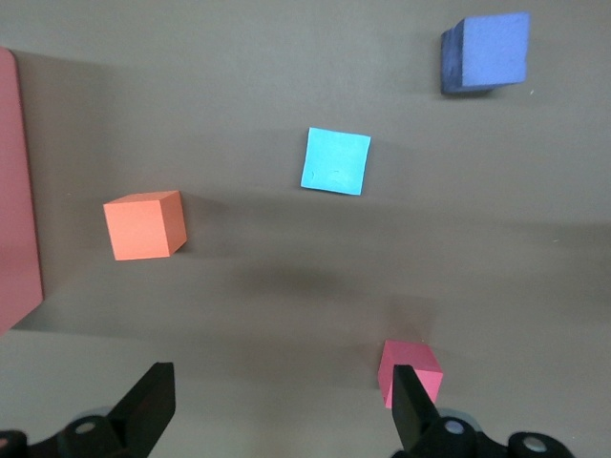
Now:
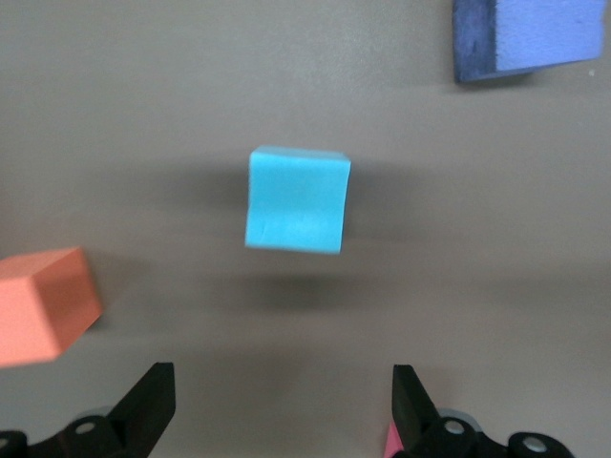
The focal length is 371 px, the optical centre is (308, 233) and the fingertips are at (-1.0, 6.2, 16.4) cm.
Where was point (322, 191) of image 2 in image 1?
[351, 155]
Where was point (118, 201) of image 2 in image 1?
[209, 159]
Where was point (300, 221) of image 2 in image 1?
[336, 174]
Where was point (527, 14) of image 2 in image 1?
[481, 54]
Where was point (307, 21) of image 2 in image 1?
[347, 48]
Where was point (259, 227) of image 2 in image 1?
[310, 175]
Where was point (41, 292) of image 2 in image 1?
[164, 212]
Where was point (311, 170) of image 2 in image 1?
[346, 141]
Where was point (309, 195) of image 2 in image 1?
[343, 157]
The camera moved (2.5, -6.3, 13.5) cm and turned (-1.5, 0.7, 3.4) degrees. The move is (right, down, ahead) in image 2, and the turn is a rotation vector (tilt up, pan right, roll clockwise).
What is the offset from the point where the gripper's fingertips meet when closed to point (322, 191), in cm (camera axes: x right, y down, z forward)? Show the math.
In image 1: (351, 155)
Lens distortion: small
With the camera's turn undone = (351, 155) rotated by (1.5, -0.7, -3.4) degrees = (342, 143)
Shift in y = 143 - 191 = -48 px
Pixels from centre = 143 - 233 = -90 px
Depth = (focal length × move down - pixels from centre × move ahead) / shift = (371 × (-6.3) - (-90) × 13.5) / (-48) = (-2337.3 - (-1215)) / (-48) = -1122.3 / (-48) = 23.4 cm
Right of the camera = (x - centre x) × depth / focal length = (322 - 308) × 23.4 / 371 = 0.9 cm
Down from the camera = (y - centre y) × depth / focal length = (191 - 233) × 23.4 / 371 = -2.6 cm
Offset = (right, down, depth) - fingertips = (0.9, -2.6, 23.4) - (-1.0, 6.2, 16.4) = (1.9, -8.8, 7.0) cm
Would the fingertips close on that exact spot? no
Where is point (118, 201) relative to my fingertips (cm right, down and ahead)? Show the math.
In image 1: (209, 159)
Lens distortion: small
With the camera's turn undone = (209, 159) rotated by (1.5, -0.7, -3.4) degrees = (199, 155)
Shift in x = 199 - 118 = 81 px
Pixels from centre = 199 - 308 = -109 px
Depth = (focal length × move right - pixels from centre × move ahead) / shift = (371 × 2.5 - (-109) × 13.5) / 81 = (927.5 - (-1471.5)) / 81 = 2399 / 81 = 29.6 cm
Right of the camera ≈ -15.3 cm
Down from the camera ≈ -2.5 cm
Offset = (right, down, depth) - fingertips = (-15.3, -2.5, 29.6) - (-1.0, 6.2, 16.4) = (-14.3, -8.7, 13.2) cm
Would the fingertips close on that exact spot? no
